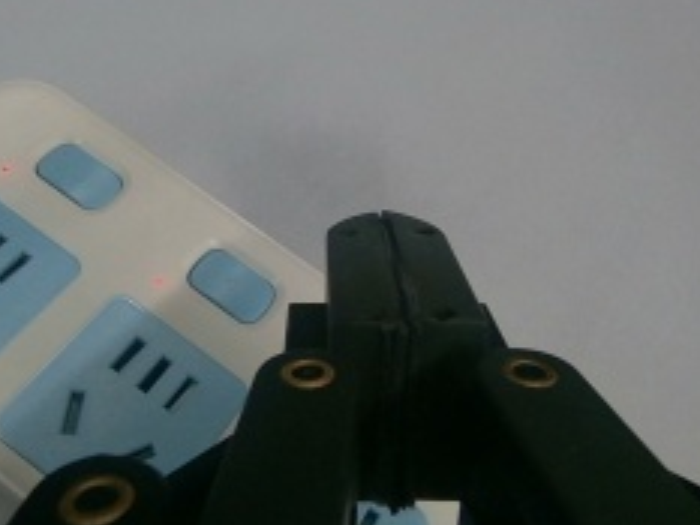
1. Say which is more distant from the camera: the spot at 458,43 or the spot at 187,370.
the spot at 458,43
2. Which one is closer to the lens, the spot at 298,346 or the spot at 458,145, in this image?
the spot at 298,346
3. Depth to the spot at 319,58, please.
22.2 centimetres
